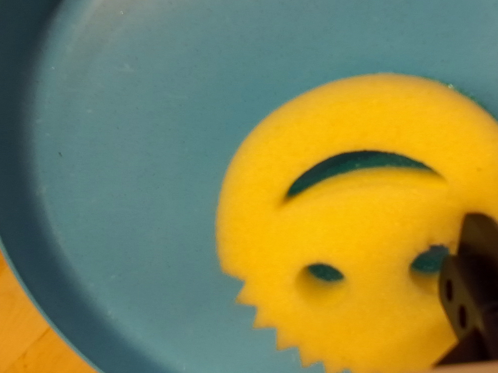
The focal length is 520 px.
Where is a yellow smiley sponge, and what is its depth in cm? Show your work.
Pixel: (323, 242)
Endpoints: (288, 347), (438, 82)
Size in pixels = √((438 − 288)² + (347 − 82)²) = 305 px
True size ≈ 10.1 cm
Distance from the camera = focal length × true size / size in pixels = 520 × 10.1 / 305 = 17.2 cm
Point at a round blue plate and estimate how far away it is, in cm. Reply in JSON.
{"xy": [128, 87], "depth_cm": 20.8}
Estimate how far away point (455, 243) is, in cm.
15.7
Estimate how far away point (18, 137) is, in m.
0.219
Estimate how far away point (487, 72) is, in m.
0.185
